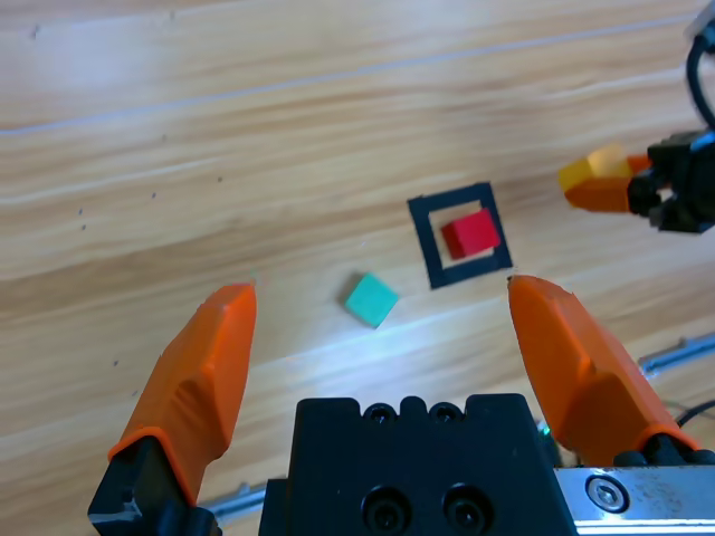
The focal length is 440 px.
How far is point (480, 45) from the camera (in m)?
0.517
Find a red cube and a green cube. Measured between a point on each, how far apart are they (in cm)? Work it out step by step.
Red cube: pixel (470, 235), depth ≈ 44.8 cm
Green cube: pixel (373, 298), depth ≈ 42.4 cm
Offset across the image ≈ 11.8 cm
Depth offset = 44.8 - 42.4 = 2.4 cm
Distance = √(offset across the image² + depth offset²) = √(11.8² + 2.4²) = 12.0 cm
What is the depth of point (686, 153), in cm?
29.4
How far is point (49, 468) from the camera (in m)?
0.401
